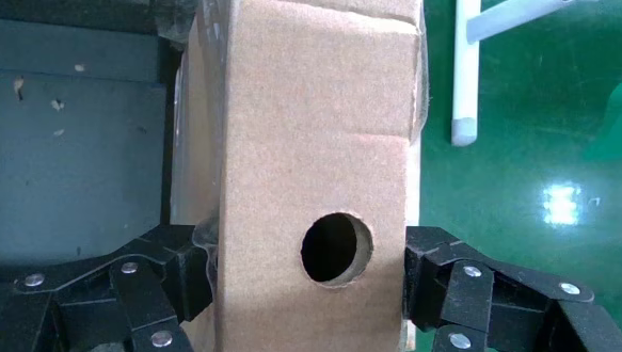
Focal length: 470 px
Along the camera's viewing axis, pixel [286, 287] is 12 centimeters out.
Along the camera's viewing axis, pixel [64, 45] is 38 centimeters out.
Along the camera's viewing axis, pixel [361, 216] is 12 centimeters out.
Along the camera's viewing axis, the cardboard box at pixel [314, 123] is 12 centimeters out.
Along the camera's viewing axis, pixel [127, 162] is 41 centimeters out.
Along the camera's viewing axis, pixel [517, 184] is 52 centimeters out.
